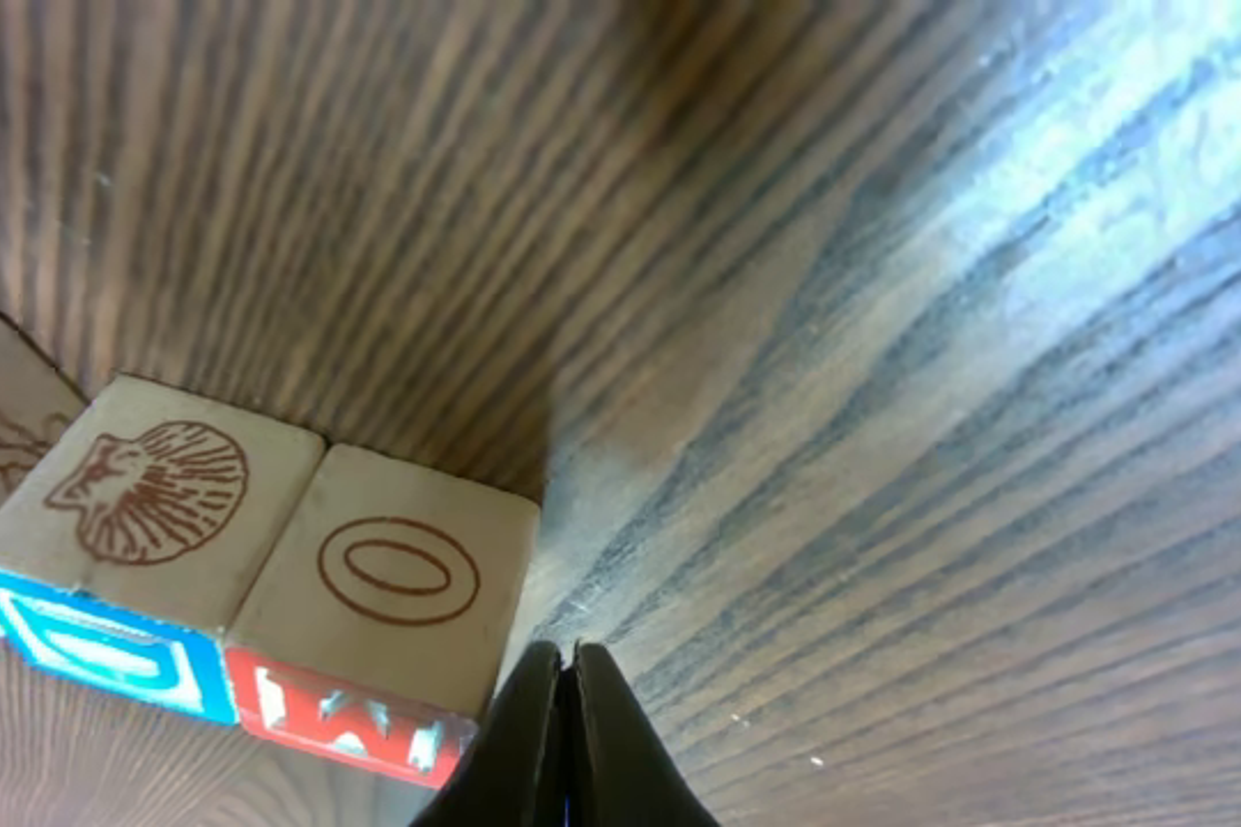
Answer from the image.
Rotate the picture 90 degrees anticlockwise: which edge, top or bottom, is the shell drawing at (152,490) now closer to?
Bottom
Does a leftward nudge carry the shell drawing away from the centre or toward the centre of the image?
Away from the centre
